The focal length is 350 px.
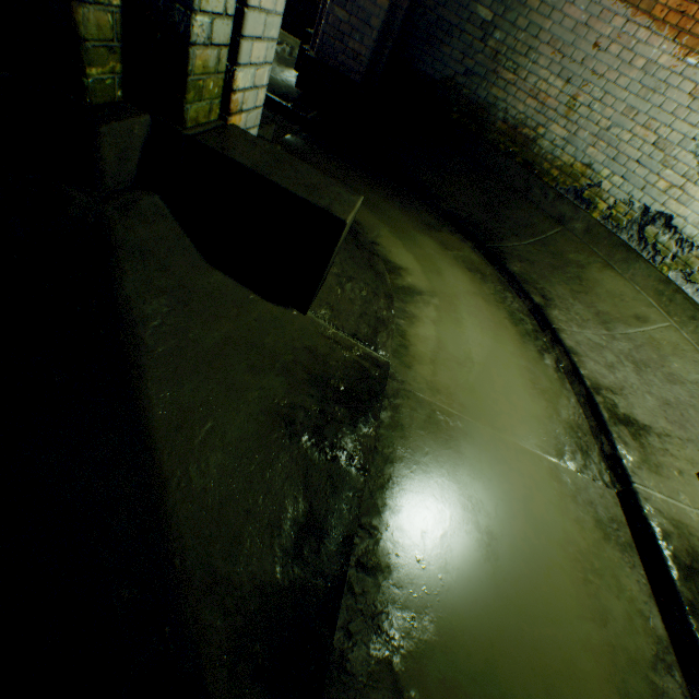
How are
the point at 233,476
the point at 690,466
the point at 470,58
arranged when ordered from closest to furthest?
the point at 233,476, the point at 690,466, the point at 470,58

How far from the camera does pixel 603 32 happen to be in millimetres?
3844

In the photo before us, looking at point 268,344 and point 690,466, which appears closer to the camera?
point 268,344

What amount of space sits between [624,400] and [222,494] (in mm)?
2998

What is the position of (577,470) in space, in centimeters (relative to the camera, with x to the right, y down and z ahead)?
(140, 74, 215)

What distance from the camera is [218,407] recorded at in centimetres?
125

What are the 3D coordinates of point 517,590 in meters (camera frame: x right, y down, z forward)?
(0.70, 1.01, 1.47)

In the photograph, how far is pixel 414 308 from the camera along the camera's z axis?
260 centimetres

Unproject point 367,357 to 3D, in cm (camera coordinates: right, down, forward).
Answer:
(9, 4, 183)

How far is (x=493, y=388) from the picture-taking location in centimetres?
235

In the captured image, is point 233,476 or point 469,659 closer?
point 233,476

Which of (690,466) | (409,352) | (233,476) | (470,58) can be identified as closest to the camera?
(233,476)

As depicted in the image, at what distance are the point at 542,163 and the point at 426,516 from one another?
494cm

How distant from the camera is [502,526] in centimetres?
165

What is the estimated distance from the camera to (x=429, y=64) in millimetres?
4699

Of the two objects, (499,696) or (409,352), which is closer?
(499,696)

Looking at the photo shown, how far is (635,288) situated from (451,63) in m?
3.66

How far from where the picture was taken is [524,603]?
1.44 m

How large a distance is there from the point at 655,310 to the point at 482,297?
1941 millimetres

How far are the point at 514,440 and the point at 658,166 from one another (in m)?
3.86

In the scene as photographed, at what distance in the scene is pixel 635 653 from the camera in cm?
150

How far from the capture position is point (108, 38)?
1143 millimetres

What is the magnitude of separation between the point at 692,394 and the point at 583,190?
110 inches
